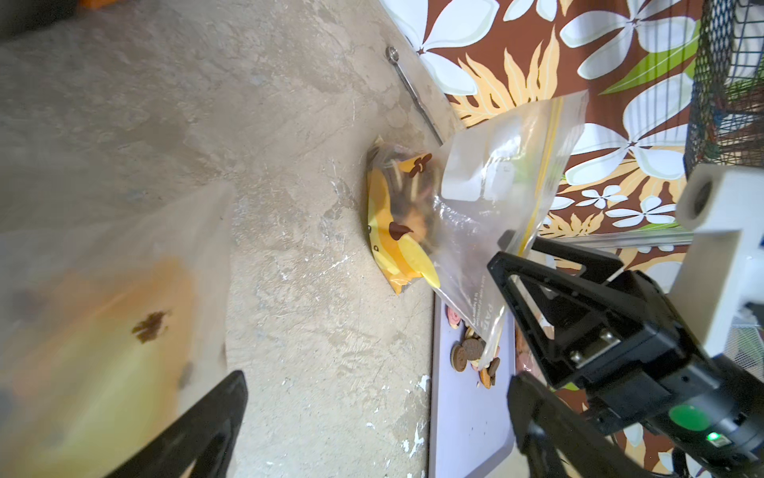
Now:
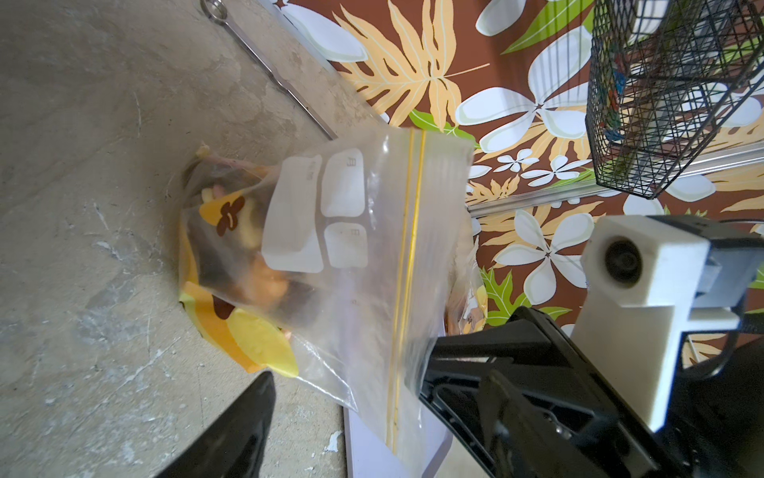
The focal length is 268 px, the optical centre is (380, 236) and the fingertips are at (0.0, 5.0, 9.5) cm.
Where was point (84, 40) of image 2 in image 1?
[339, 70]
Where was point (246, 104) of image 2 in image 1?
[400, 116]
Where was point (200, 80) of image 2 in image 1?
[380, 98]
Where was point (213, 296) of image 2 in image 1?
[390, 224]
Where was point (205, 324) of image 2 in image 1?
[383, 241]
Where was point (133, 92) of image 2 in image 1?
[353, 101]
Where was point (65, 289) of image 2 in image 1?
[318, 202]
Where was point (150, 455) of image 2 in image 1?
[336, 317]
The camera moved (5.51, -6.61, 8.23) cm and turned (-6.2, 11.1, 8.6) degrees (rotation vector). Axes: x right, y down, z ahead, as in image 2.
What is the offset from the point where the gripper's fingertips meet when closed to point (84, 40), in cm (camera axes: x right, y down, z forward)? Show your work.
In image 1: (339, 70)
Lens distortion: small
Corrected for the turn = (339, 70) rotated by (6.2, -11.1, -8.6) degrees = (247, 28)
Shift in x = 247 - 84 = 163 px
Pixels from centre = 247 - 380 = -133 px
Depth = (focal length * move right - pixels from centre * move ahead) / shift = (268 * 5.51 - (-133) * 8.23) / 163 = (1476.68 - (-1094.59)) / 163 = 2571.27 / 163 = 15.8 cm
Right of the camera ≈ -17.5 cm
Down from the camera ≈ -10.9 cm
From the fingertips = (right, down, depth) - fingertips = (-17.5, -10.9, 15.8) - (0.0, 5.0, 9.5) = (-17.5, -15.9, 6.3) cm
Would the fingertips close on that exact spot? no
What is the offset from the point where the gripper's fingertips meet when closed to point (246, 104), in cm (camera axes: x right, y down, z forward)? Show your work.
In image 1: (400, 116)
Lens distortion: small
Corrected for the turn = (400, 116) rotated by (6.2, -11.1, -8.6) degrees = (326, 80)
Shift in x = 326 - 246 = 80 px
Pixels from centre = 326 - 380 = -54 px
Depth = (focal length * move right - pixels from centre * move ahead) / shift = (268 * 5.51 - (-54) * 8.23) / 80 = (1476.68 - (-444.42)) / 80 = 1921.1 / 80 = 24.0 cm
Right of the camera ≈ -12.0 cm
Down from the camera ≈ -11.1 cm
From the fingertips = (right, down, depth) - fingertips = (-12.0, -11.1, 24.0) - (0.0, 5.0, 9.5) = (-12.0, -16.1, 14.5) cm
Would the fingertips close on that exact spot? no
